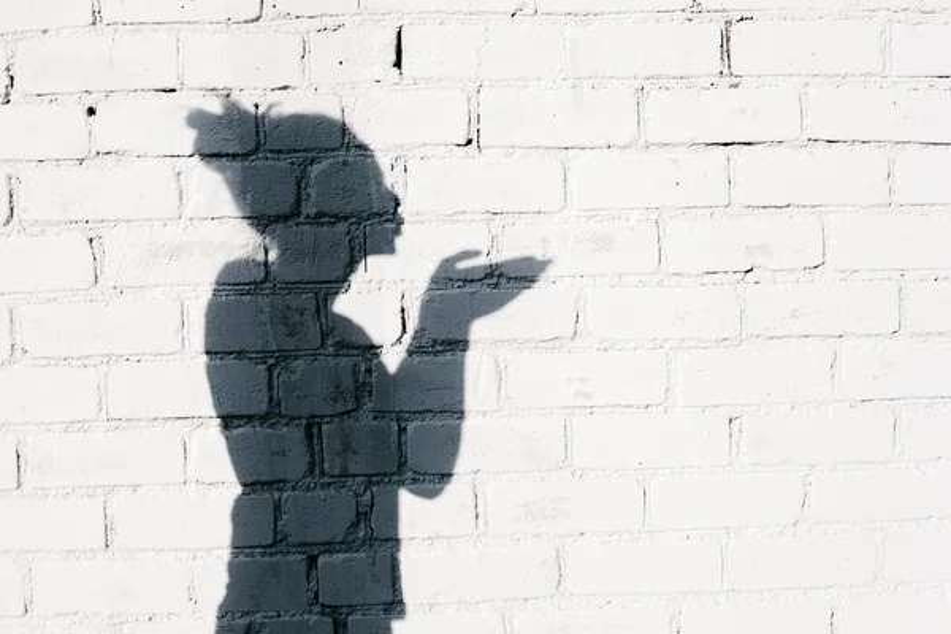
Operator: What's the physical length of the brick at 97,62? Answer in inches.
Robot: 9.6 in.
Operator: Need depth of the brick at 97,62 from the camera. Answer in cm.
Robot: 204.2 cm.
